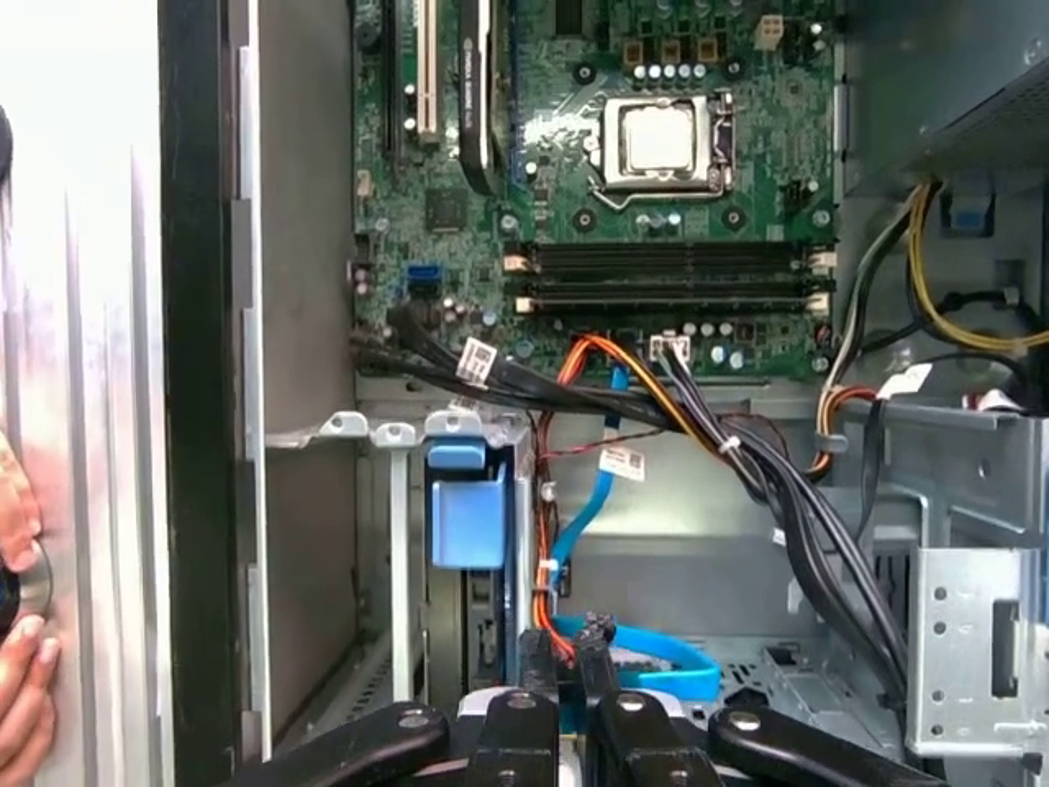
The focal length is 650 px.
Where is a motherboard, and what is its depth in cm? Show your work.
Pixel: (656, 182)
Opposite edges: (356, 189), (835, 189)
Size in the image = 835 - 356 = 479 px
Physical size ~ 24.1 cm
Depth = focal length * physical size / size in the image = 650 * 24.1 / 479 = 32.7 cm
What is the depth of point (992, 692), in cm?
18.5
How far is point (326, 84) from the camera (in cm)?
30.4
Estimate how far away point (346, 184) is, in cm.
33.0
